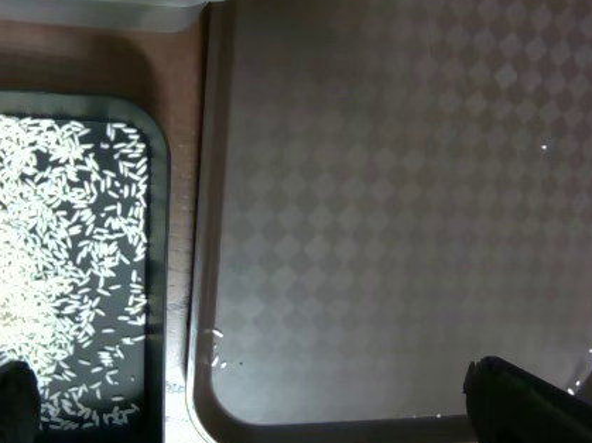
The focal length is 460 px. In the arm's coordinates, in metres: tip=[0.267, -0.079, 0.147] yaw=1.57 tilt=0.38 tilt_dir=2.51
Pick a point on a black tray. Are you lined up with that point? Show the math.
Black tray: pixel (448, 103)
Spot straight below the gripper: (181, 241)
Offset right in the image ≈ 0.153 m
Offset up in the image ≈ 0.077 m
Image right, in the arm's axes = (cos(yaw), sin(yaw)) = (cos(1.57), sin(1.57)) = (0.001, 1.000)
Image up, in the arm's axes = (-sin(yaw), cos(yaw)) = (-1.000, 0.001)
Move = offset right × image right + offset up × image up = 0.153 × (0.001, 1.000) + 0.077 × (-1.000, 0.001) = (-0.077, 0.153) m
Target = tip + move = (0.267, -0.079) + (-0.077, 0.153) = (0.190, 0.074) m
Distance to move = √((-0.077)² + 0.153²) = 0.171 m
Lined up (within 0.02 m)? 0.171 ≥ 0.02, so no
